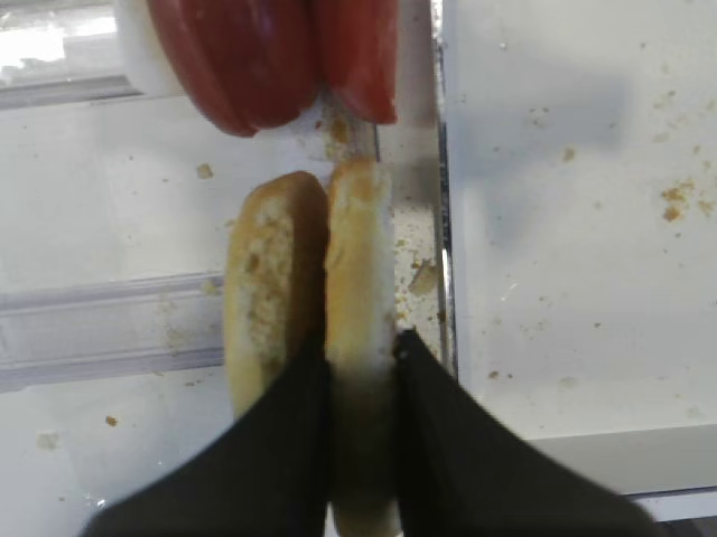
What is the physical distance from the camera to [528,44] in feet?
0.58

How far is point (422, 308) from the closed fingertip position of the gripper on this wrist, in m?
0.09

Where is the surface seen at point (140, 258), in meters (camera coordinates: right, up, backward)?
(-0.080, -0.006, -0.202)

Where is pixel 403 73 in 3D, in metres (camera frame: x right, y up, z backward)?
(0.014, 0.056, -0.182)

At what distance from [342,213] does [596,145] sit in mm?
120

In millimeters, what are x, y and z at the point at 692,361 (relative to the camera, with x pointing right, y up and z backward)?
(128, -46, -212)

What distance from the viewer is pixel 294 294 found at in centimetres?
12.2

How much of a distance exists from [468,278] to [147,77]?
0.13m

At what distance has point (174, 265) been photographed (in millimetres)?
203

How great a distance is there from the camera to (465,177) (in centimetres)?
19.1

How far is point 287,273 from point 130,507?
6.8 cm

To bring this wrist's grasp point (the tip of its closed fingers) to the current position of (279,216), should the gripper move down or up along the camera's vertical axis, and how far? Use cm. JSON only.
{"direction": "up", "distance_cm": 3.4}

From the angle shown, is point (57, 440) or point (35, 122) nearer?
point (35, 122)

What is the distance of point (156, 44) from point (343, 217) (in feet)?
0.21

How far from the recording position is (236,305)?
0.404ft

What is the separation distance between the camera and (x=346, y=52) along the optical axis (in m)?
0.13

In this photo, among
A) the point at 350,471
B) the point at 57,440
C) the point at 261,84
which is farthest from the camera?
the point at 57,440

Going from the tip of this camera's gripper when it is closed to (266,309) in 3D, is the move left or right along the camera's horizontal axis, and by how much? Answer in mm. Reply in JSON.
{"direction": "left", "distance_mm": 22}

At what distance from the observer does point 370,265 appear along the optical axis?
10.2cm

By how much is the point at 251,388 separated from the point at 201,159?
3.90 inches

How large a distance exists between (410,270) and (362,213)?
0.10 metres

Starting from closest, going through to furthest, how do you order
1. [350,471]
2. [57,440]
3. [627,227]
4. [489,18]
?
[350,471] < [489,18] < [627,227] < [57,440]

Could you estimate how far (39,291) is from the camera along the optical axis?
205 millimetres

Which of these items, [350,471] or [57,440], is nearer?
[350,471]

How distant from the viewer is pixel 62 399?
0.22 metres

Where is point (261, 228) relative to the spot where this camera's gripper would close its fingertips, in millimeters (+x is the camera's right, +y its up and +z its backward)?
(-24, 31, -5)

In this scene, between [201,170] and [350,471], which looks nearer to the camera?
[350,471]
